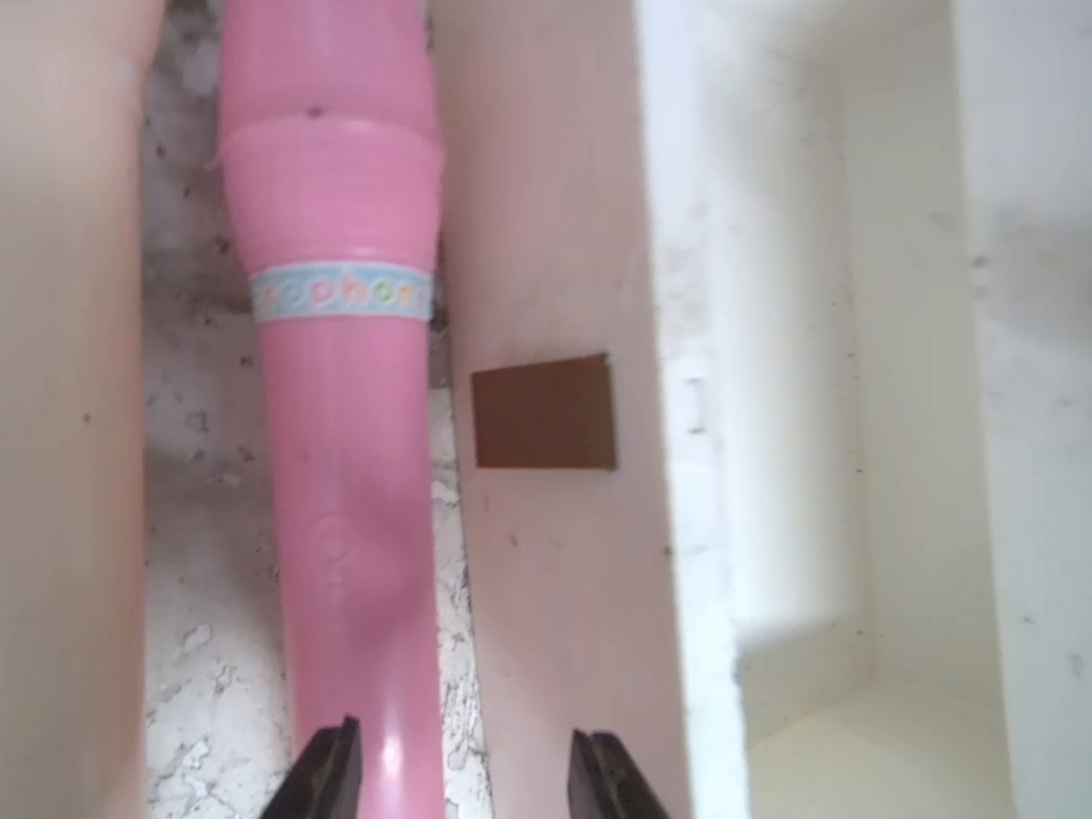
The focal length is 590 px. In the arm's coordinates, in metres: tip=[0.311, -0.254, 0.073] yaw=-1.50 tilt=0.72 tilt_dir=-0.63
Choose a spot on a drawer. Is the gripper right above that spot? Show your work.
Drawer: pixel (552, 571)
Spot straight below the gripper: (412, 712)
Gap right in the image ≈ 0.032 m
Gap up in the image ≈ 0.022 m
Image right, in the arm's axes = (cos(yaw), sin(yaw)) = (cos(-1.50), sin(-1.50)) = (0.071, -0.997)
Image up, in the arm's axes = (-sin(yaw), cos(yaw)) = (0.997, 0.071)
Move = gap right * image right + gap up * image up = 0.032 * (0.071, -0.997) + 0.022 * (0.997, 0.071) = (0.024, -0.030) m
Goal = tip + move = (0.311, -0.254) + (0.024, -0.030) = (0.335, -0.284) m
Distance to move = sqrt(0.024^2 + (-0.030)^2) = 0.038 m
Lined up (within 0.02 m)? 0.038 >= 0.02, so no
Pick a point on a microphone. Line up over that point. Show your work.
Microphone: pixel (349, 433)
Spot straight below the gripper: (412, 712)
Gap right in the image ≈ -0.014 m
Gap up in the image ≈ 0.049 m
Image right, in the arm's axes = (cos(yaw), sin(yaw)) = (cos(-1.50), sin(-1.50)) = (0.071, -0.997)
Image up, in the arm's axes = (-sin(yaw), cos(yaw)) = (0.997, 0.071)
Move = gap right * image right + gap up * image up = -0.014 * (0.071, -0.997) + 0.049 * (0.997, 0.071) = (0.048, 0.017) m
Goal = tip + move = (0.311, -0.254) + (0.048, 0.017) = (0.359, -0.237) m
Distance to move = sqrt(0.048^2 + 0.017^2) = 0.051 m
Lined up before the move (within 0.02 m)? 0.051 >= 0.02, so no
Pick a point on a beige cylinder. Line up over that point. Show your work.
Beige cylinder: pixel (22, 433)
Spot straight below the gripper: (412, 712)
Gap right in the image ≈ -0.063 m
Gap up in the image ≈ 0.049 m
Image right, in the arm's axes = (cos(yaw), sin(yaw)) = (cos(-1.50), sin(-1.50)) = (0.071, -0.997)
Image up, in the arm's axes = (-sin(yaw), cos(yaw)) = (0.997, 0.071)
Move = gap right * image right + gap up * image up = -0.063 * (0.071, -0.997) + 0.049 * (0.997, 0.071) = (0.044, 0.066) m
Goal = tip + move = (0.311, -0.254) + (0.044, 0.066) = (0.355, -0.188) m
Distance to move = sqrt(0.044^2 + 0.066^2) = 0.079 m
Lined up before the move (within 0.02 m)? 0.079 >= 0.02, so no
